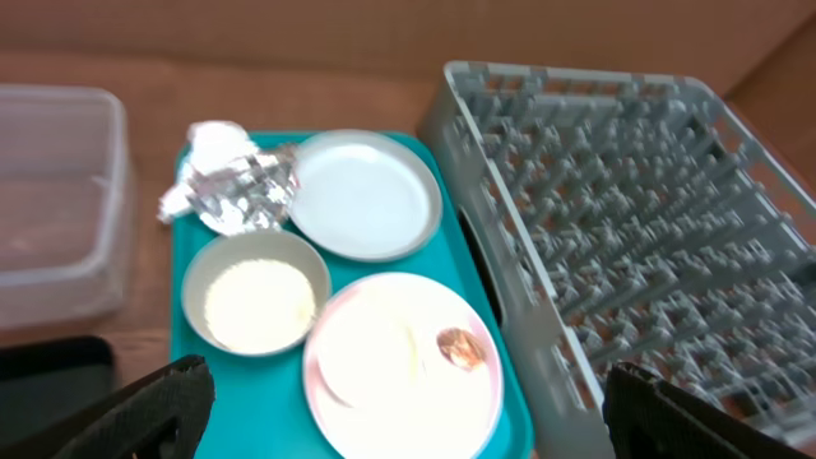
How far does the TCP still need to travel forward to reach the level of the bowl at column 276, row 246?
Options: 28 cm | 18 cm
28 cm

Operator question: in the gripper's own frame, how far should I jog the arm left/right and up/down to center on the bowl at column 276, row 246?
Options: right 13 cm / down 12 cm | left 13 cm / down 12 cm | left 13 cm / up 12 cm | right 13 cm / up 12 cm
left 13 cm / down 12 cm

